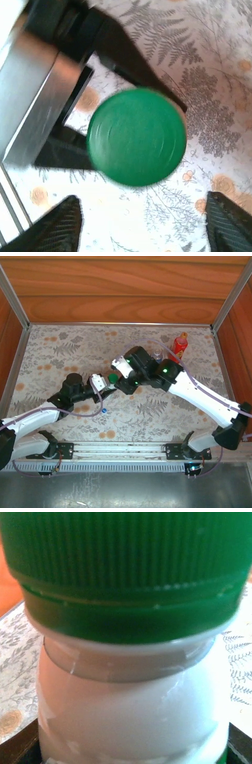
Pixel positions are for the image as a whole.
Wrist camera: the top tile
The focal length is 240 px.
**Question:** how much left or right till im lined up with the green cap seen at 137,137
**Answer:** left by 0.3 centimetres

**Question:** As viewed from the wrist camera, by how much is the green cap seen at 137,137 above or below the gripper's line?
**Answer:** up by 3.0 centimetres

